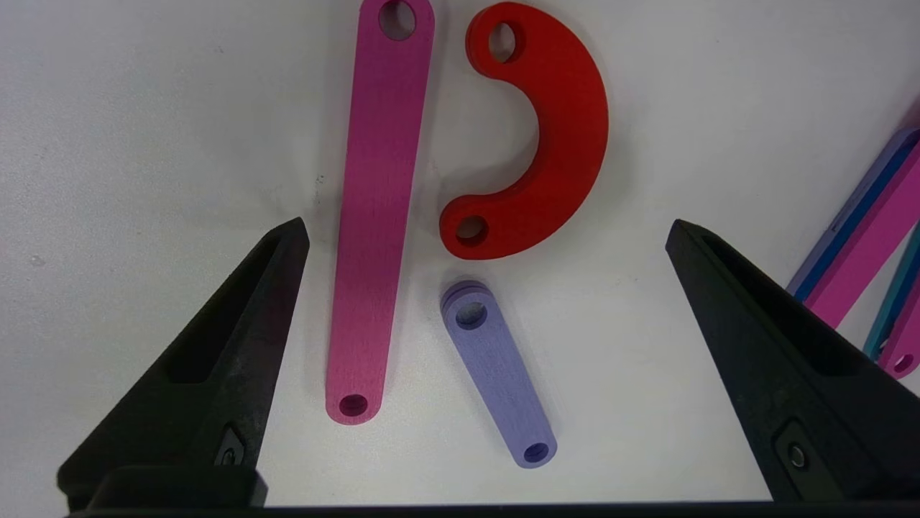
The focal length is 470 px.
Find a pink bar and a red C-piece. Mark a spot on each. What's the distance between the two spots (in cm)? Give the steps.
Pink bar: at (391, 62), depth ≈ 11.3 cm
Red C-piece: at (506, 220), depth ≈ 13.7 cm
Gap across the image ≈ 4.8 cm
Depth gap = 13.7 − 11.3 = 2.4 cm
Total distance = √(gap across the image² + depth gap²) = √(4.8² + 2.4²) = 5.4 cm
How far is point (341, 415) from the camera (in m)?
0.15
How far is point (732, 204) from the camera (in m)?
0.16
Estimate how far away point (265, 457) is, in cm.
15.9
